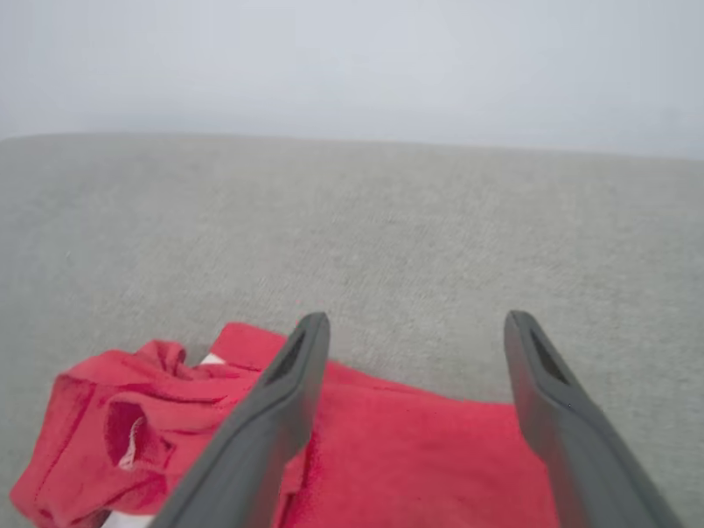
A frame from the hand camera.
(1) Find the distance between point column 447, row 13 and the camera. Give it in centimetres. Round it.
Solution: 44 centimetres.
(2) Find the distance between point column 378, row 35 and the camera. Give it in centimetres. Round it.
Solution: 48 centimetres.
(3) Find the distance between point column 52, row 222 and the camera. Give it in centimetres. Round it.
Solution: 39 centimetres.
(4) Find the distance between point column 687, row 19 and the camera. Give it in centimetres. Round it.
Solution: 36 centimetres.
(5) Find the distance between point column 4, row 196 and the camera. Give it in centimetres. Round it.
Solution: 45 centimetres.
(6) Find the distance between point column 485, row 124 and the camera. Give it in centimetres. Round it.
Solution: 52 centimetres.
